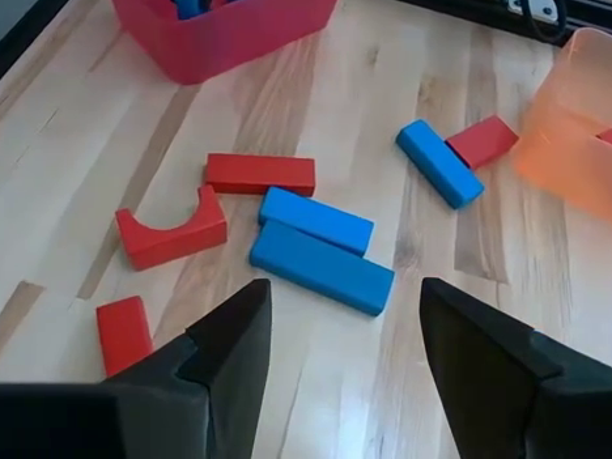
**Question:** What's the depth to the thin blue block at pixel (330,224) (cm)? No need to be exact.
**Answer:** 28 centimeters

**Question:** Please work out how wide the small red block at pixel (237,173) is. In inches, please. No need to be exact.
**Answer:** 1 inch

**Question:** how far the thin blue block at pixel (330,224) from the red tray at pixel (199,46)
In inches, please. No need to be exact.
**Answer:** 7 inches

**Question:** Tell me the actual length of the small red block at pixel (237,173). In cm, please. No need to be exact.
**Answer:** 7 centimeters

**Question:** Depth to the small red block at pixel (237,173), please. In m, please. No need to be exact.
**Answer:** 0.29 meters

